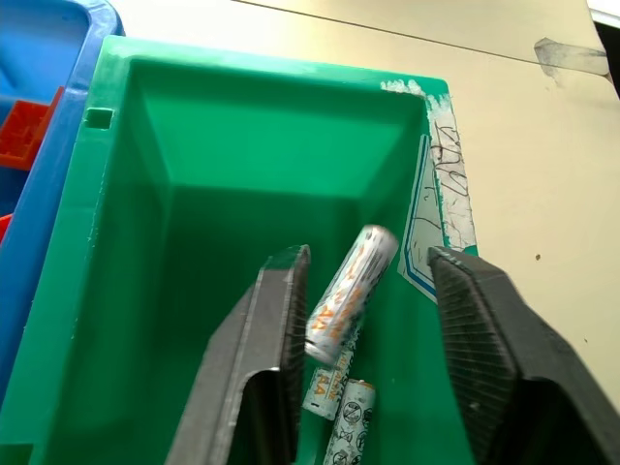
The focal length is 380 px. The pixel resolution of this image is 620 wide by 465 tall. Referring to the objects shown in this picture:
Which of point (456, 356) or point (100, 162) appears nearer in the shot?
point (456, 356)

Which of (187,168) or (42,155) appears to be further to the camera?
(187,168)

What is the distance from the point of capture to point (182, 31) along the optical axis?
24.3 centimetres

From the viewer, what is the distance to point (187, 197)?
187 millimetres

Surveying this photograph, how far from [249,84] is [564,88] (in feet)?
0.966

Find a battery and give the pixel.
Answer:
(351,281)

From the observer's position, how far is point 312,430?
156 millimetres

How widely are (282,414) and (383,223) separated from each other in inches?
5.00

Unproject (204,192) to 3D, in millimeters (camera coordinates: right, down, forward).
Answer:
(-50, -20, 189)

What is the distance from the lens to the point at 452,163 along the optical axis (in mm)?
137

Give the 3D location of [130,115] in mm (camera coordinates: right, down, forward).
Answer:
(-59, -39, 129)

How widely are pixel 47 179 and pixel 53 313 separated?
4.9cm

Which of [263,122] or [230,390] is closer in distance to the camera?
[230,390]

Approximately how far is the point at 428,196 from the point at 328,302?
0.186 feet

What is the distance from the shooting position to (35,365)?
87mm

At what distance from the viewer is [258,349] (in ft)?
0.203

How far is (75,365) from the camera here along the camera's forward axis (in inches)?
3.67

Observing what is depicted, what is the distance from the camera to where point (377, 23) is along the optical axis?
0.945 ft

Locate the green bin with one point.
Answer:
(127, 292)
